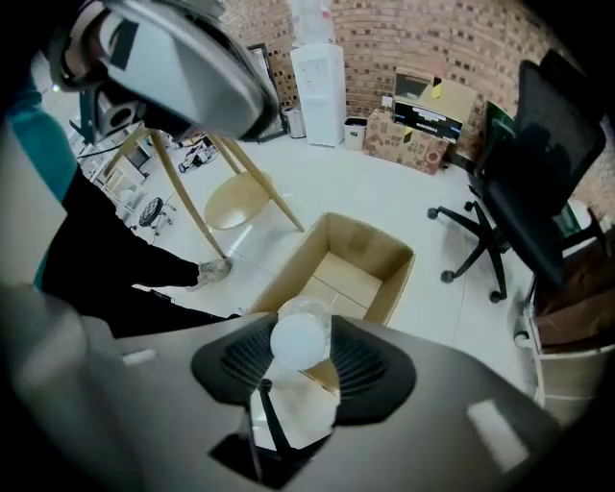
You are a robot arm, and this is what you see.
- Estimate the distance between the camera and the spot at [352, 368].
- 68 mm.
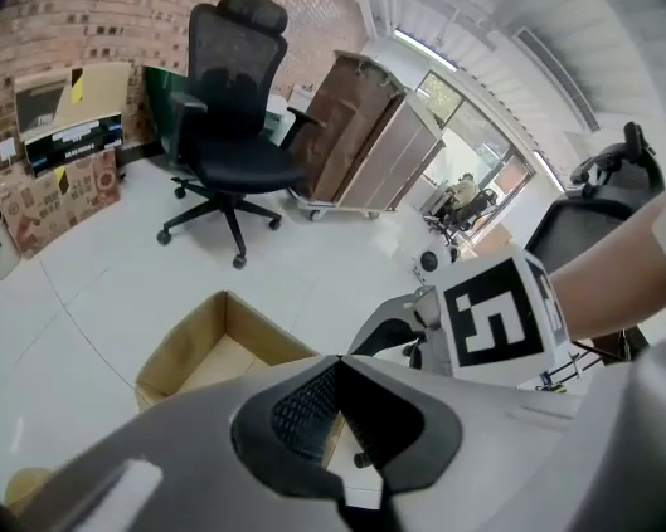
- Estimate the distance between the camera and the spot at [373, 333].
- 202 mm.
